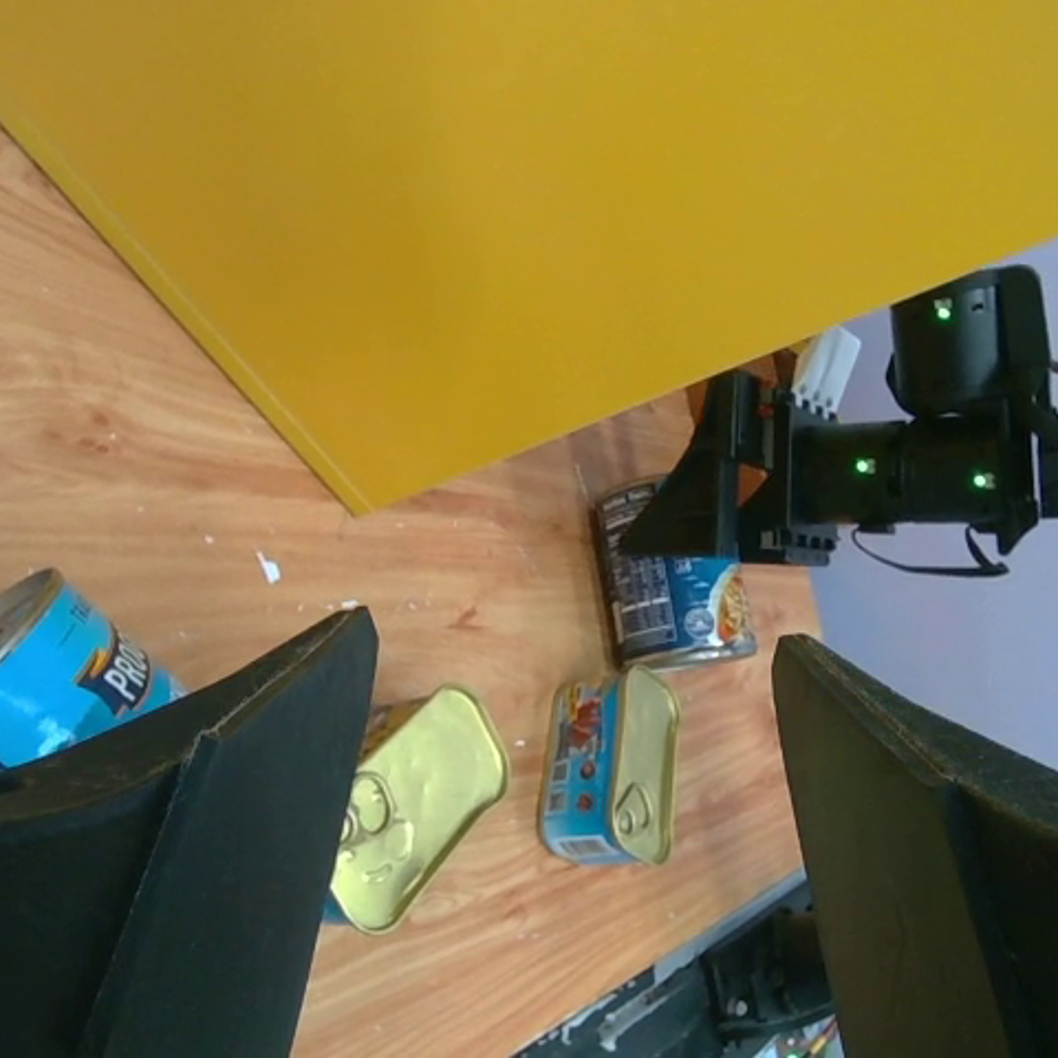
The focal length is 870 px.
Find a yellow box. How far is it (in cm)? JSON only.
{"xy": [585, 199], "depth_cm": 26.7}
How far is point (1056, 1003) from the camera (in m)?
0.063
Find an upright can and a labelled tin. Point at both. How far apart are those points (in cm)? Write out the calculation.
Upright can: at (677, 600), depth ~ 50.4 cm
Labelled tin: at (611, 765), depth ~ 43.5 cm
Difference across the image ~ 8.9 cm
Depth difference = 50.4 - 43.5 = 6.9 cm
Straight-line distance = sqrt(difference across the image**2 + depth difference**2) = sqrt(8.9**2 + 6.9**2) = 11.3 cm
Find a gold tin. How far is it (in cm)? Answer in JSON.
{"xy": [408, 799], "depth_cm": 32.2}
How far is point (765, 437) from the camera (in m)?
0.470
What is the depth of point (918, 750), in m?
0.091
